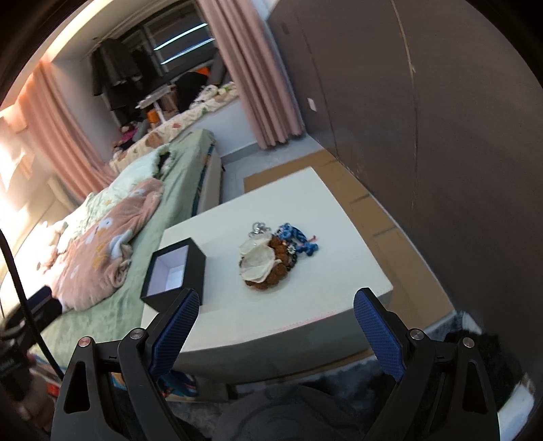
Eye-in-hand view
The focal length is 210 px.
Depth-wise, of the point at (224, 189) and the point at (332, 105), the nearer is the point at (332, 105).
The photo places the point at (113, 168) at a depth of 160.8 centimetres.
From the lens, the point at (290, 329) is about 24.5 centimetres away.
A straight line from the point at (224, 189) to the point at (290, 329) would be 145.8 centimetres long.
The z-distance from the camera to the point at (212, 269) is 37.5 centimetres.
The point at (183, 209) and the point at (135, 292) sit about 39.9 centimetres from each other.
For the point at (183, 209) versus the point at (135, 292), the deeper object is the point at (183, 209).
